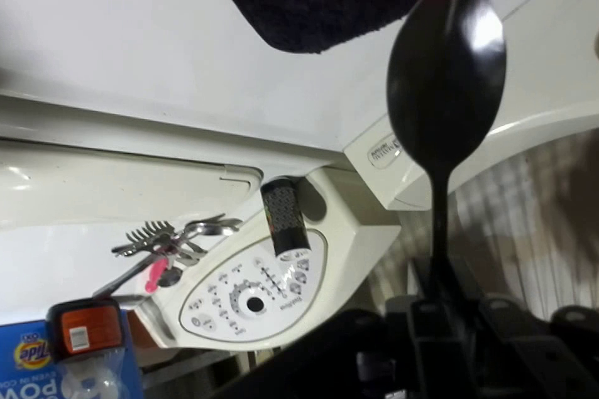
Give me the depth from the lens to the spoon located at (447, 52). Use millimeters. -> 143
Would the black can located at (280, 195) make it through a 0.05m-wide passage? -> yes
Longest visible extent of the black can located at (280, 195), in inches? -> 3.8
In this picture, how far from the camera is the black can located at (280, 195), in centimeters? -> 53.0
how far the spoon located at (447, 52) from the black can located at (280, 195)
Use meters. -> 0.405
